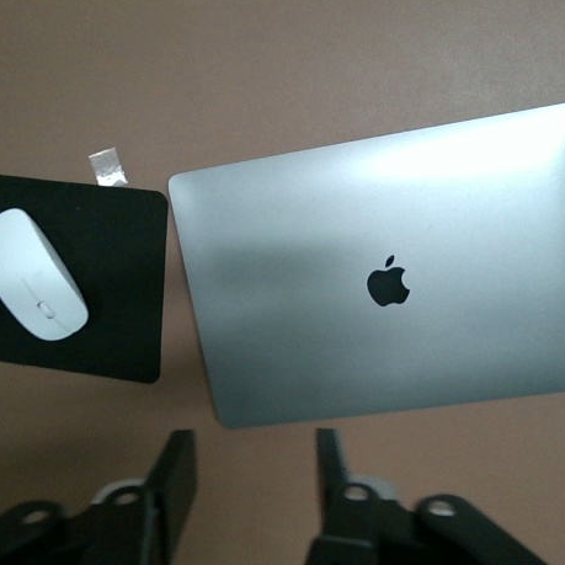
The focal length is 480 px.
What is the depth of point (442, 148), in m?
0.342
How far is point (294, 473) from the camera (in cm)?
40.6
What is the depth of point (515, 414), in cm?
37.7
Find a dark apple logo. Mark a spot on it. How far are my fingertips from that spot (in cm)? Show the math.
Where the fingertips would meet: at (255, 455), depth ≈ 16.4 cm
Dark apple logo: at (388, 282), depth ≈ 36.3 cm
Ahead = object depth - fingertip depth = 36.3 - 16.4 = 19.9 cm
Right of the fingertips ≈ 8.8 cm
Down from the fingertips ≈ -5.6 cm
Straight-line distance = √(ahead² + right² + down²) = √(19.9² + 8.8² + (-5.6)²) = 22.5 cm
